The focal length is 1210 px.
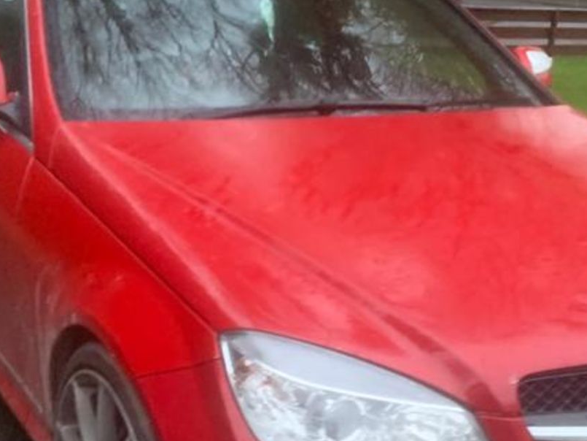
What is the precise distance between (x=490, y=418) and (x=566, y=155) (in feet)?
4.55

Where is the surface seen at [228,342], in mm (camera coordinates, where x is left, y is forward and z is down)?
(121, 2246, 228)

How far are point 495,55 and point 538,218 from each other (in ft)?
5.00

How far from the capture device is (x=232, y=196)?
2.74m

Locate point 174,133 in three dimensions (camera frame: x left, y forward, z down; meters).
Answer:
(0.31, 3.14, -0.22)

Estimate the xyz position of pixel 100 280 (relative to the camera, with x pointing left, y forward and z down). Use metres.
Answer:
(0.43, 2.68, 0.13)

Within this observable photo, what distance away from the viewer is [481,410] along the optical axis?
84.0 inches

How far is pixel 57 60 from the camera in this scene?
334cm

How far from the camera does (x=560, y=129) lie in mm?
3653

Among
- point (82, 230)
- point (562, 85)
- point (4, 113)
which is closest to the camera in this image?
point (82, 230)

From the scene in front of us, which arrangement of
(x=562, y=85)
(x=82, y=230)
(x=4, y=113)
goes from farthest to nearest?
1. (x=562, y=85)
2. (x=4, y=113)
3. (x=82, y=230)

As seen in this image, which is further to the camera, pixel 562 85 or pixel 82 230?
pixel 562 85

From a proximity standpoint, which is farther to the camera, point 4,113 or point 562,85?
point 562,85

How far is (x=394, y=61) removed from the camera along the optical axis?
12.6 ft

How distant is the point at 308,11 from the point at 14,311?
136 centimetres

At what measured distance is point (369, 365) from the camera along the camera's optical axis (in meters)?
2.16

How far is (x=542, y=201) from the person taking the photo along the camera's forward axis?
288 centimetres

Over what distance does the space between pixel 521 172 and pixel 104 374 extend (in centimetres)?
121

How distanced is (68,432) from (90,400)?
0.17 m

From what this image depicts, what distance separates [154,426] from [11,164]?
121cm

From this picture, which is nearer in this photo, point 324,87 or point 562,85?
point 324,87

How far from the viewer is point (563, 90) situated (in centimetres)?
1331

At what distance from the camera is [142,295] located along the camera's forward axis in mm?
2515
